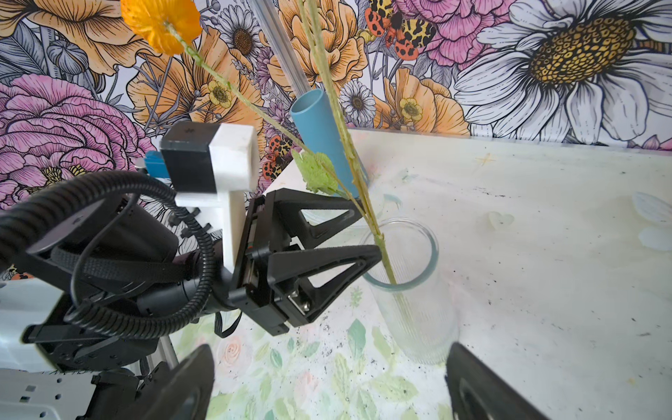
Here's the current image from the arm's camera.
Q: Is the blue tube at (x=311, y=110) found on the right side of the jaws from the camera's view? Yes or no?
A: No.
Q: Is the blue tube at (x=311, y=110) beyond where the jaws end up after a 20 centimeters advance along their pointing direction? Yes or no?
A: Yes.
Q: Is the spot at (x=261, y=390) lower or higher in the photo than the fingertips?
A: Lower.
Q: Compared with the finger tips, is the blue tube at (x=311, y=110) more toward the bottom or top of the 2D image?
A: Top.
